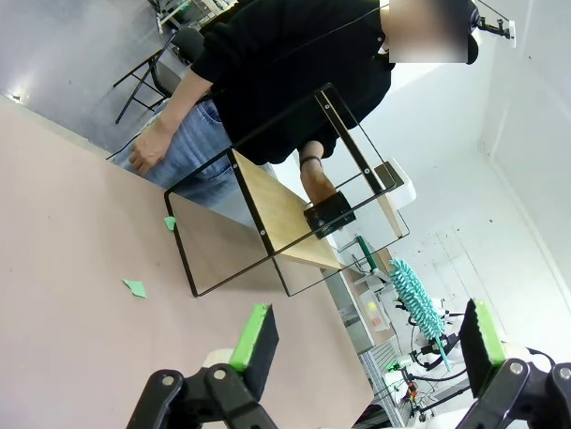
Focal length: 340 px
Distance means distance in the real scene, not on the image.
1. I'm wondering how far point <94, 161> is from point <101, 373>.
The distance is about 408 mm.
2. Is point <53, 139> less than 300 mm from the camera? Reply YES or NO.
NO.
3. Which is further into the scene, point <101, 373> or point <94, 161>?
Point <94, 161> sits farther back.
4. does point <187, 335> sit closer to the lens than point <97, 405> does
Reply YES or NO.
NO.
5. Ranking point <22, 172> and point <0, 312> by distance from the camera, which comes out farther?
That would be point <22, 172>.
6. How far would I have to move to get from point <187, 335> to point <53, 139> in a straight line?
428 mm
